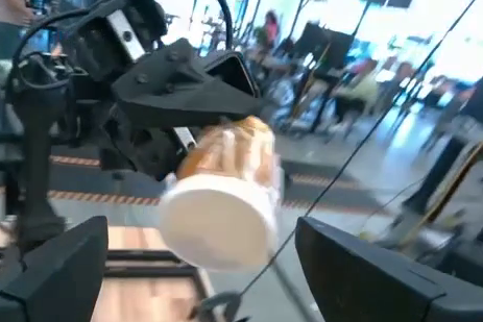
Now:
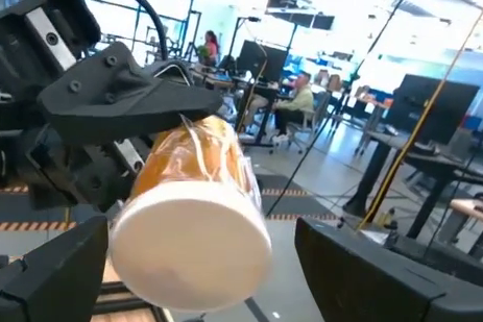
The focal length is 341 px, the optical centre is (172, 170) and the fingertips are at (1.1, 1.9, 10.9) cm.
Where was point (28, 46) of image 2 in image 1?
[107, 41]
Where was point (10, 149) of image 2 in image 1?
[86, 116]
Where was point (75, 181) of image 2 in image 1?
[137, 155]
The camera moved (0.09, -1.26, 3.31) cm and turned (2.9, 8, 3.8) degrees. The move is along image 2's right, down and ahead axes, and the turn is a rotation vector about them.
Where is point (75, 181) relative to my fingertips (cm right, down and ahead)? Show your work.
Same point in image 1: (137, 155)
Lens distortion: small
Corrected for the turn = (137, 155) rotated by (-2.9, -8, -3.8) degrees = (88, 176)
Disparity in x = 88 - 75 = 13 px
Pixels from centre = 88 - 172 = -84 px
Depth = (focal length × move right - pixels from centre × move ahead) / disparity = (341 × 0.09 - (-84) × 3.31) / 13 = (30.69 - (-278.04)) / 13 = 308.73 / 13 = 23.7 cm
Right of the camera = (x - centre x) × depth / focal length = (75 - 172) × 23.7 / 341 = -6.7 cm
Down from the camera = (y - centre y) × depth / focal length = (181 - 170) × 23.7 / 341 = 0.8 cm
Offset = (right, down, depth) - fingertips = (-6.7, 0.8, 23.7) - (1.1, 1.9, 10.9) = (-7.8, -1.1, 12.8) cm
Would closing now pinch that exact spot? no
